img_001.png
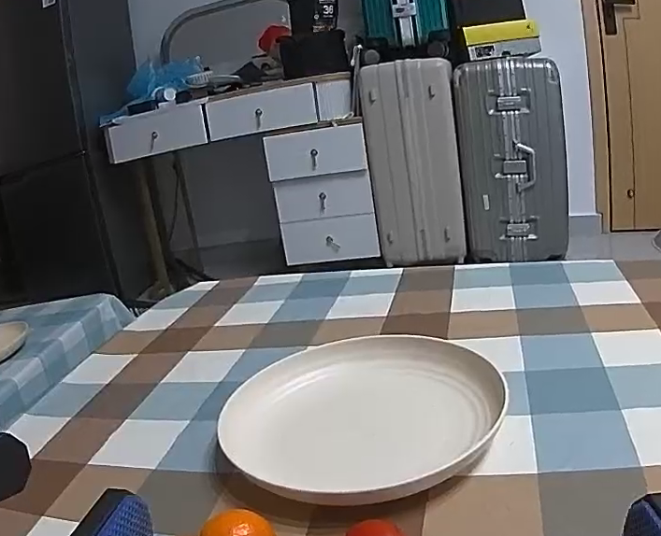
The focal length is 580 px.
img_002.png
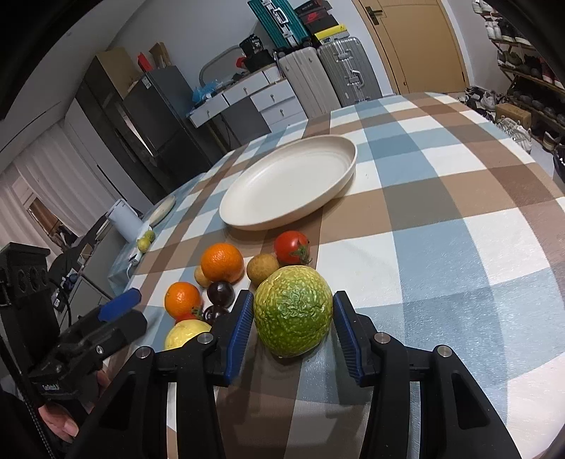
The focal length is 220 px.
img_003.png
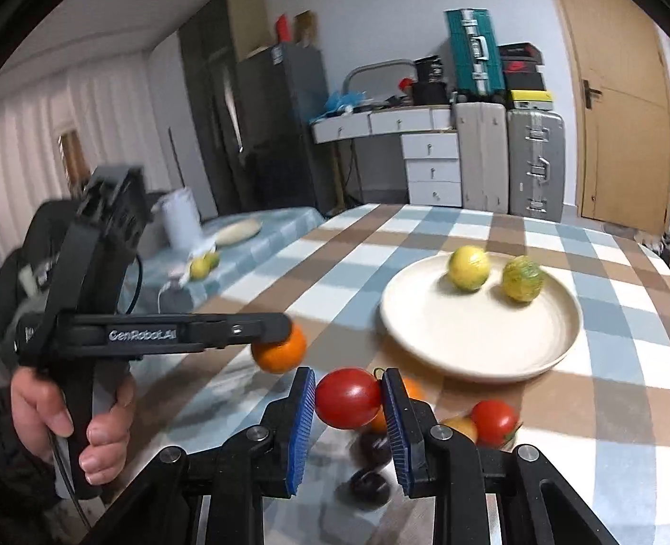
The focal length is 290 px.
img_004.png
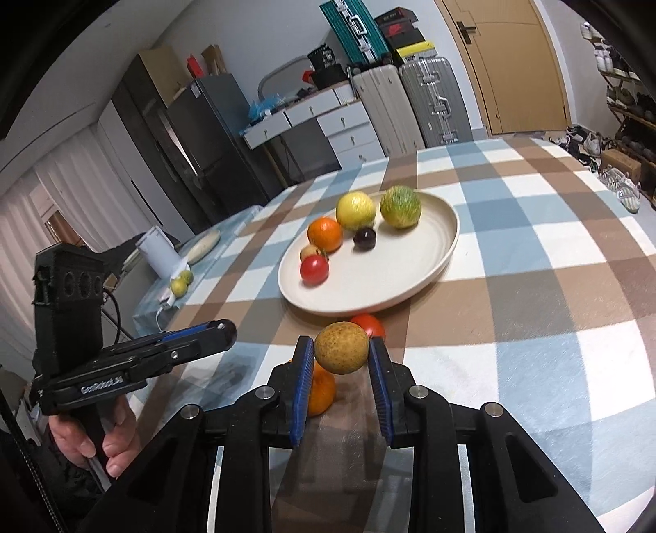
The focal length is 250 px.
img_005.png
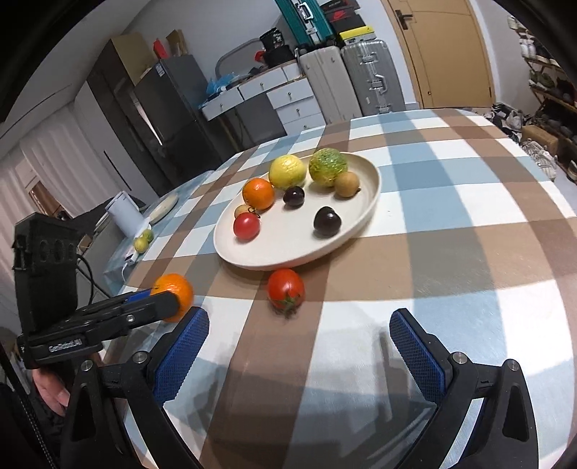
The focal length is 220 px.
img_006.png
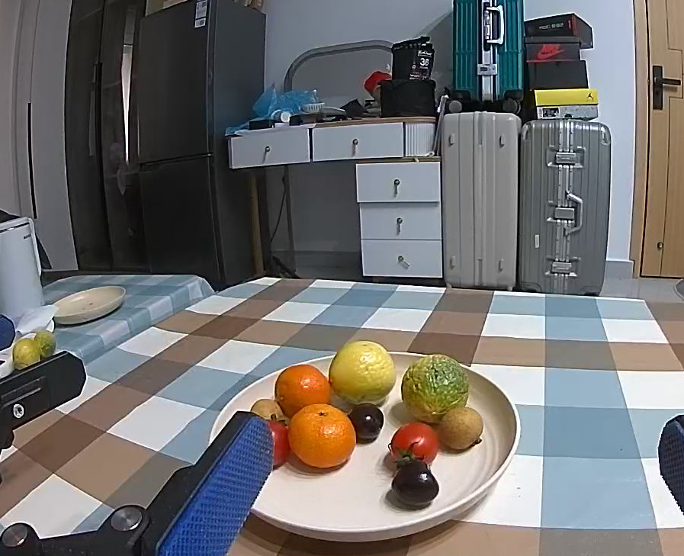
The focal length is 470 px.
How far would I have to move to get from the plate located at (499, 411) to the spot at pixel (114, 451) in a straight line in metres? As the crow flies, the plate located at (499, 411) to the spot at pixel (114, 451) is 0.29 m.
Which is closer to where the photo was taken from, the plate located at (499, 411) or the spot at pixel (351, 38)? Between the spot at pixel (351, 38) and the plate located at (499, 411), the nearer to the camera turns out to be the plate located at (499, 411).
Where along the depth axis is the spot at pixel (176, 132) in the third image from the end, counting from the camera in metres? The estimated depth of the spot at pixel (176, 132) in the third image from the end from the camera is 1.72 m.
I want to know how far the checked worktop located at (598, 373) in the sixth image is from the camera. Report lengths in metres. The distance from the camera to the checked worktop located at (598, 373) in the sixth image is 0.35 m.
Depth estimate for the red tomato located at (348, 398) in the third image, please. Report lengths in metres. From the lens, the red tomato located at (348, 398) in the third image is about 0.11 m away.
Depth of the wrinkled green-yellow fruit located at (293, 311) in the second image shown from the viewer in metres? The z-distance from the camera to the wrinkled green-yellow fruit located at (293, 311) in the second image shown is 0.10 m.
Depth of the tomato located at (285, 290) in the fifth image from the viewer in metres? In camera coordinates, the tomato located at (285, 290) in the fifth image has a depth of 0.15 m.
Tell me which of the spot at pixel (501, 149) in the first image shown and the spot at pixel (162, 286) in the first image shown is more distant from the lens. In terms of distance to the camera, between the spot at pixel (501, 149) in the first image shown and the spot at pixel (162, 286) in the first image shown the larger belongs to the spot at pixel (162, 286) in the first image shown.
